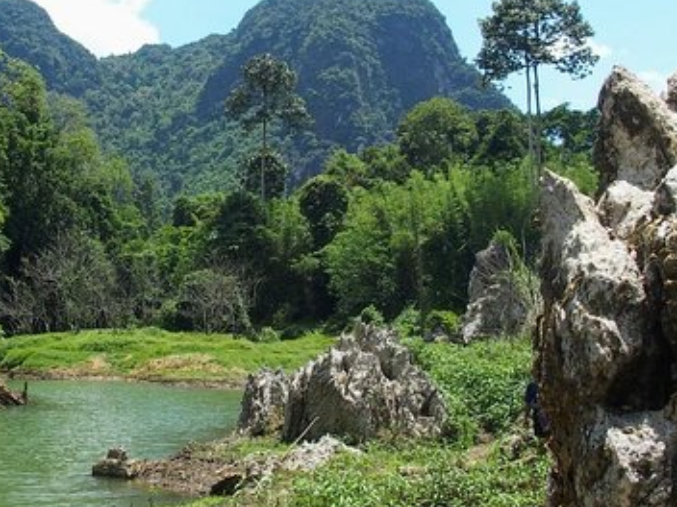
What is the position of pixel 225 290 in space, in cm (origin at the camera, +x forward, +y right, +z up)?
(6053, -698, -232)

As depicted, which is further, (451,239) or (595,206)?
(451,239)

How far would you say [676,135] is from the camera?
4714 millimetres

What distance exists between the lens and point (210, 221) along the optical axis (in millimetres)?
70820

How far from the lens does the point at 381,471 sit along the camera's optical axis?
491 inches

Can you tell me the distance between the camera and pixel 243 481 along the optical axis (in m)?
12.4

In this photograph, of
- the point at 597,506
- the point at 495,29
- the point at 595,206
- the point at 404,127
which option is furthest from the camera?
the point at 404,127

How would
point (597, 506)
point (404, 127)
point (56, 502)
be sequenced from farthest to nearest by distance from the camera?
point (404, 127), point (56, 502), point (597, 506)

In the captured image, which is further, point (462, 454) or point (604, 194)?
point (462, 454)

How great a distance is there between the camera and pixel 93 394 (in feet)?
111

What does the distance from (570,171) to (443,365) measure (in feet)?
111

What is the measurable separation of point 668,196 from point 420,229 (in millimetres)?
54930

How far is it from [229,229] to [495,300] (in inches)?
1255

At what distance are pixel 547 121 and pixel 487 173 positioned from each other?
13786 mm

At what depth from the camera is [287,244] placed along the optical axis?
6702 cm

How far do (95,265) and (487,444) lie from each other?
50721 millimetres

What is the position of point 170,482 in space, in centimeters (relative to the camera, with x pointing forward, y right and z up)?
(1433, -248, -338)

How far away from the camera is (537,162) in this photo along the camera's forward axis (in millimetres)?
55681

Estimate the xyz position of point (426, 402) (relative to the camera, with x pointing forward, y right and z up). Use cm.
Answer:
(1764, 153, -264)

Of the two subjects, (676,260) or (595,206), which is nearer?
(676,260)

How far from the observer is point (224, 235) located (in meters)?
67.0

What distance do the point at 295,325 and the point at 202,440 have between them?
42.8 meters

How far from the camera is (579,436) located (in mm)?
3609
